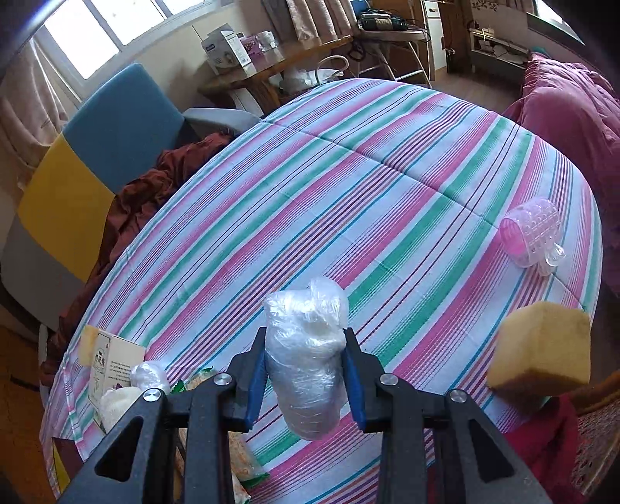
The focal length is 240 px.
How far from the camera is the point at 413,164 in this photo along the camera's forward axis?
0.22 m

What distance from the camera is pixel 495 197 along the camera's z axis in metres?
0.17

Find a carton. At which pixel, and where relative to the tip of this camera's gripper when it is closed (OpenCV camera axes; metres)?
[112, 365], offset (-0.209, 0.066, 0.051)

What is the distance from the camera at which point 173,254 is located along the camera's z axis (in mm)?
279

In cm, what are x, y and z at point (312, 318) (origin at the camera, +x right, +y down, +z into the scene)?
(0.3, 2.0, 10.0)

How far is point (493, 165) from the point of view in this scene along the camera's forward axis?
18.3 centimetres

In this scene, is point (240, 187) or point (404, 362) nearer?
point (404, 362)

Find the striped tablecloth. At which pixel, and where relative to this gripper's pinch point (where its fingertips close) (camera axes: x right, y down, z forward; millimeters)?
[349, 202], offset (42, -103, 94)

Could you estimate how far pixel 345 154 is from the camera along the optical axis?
0.26 meters

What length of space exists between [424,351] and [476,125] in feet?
1.01

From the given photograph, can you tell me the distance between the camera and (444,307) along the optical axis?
0.15 meters

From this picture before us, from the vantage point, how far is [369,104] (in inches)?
11.80

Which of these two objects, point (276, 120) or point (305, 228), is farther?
point (276, 120)

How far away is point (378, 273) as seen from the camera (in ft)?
0.59

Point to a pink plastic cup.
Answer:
(533, 237)

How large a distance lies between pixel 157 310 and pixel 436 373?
29.3 cm

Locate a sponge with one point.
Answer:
(541, 341)

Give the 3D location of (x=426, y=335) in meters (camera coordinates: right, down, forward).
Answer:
(0.085, 0.045, 0.146)

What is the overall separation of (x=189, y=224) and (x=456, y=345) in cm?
32.8

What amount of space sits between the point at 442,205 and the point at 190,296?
0.27 meters

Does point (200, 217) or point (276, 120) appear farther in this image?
point (276, 120)
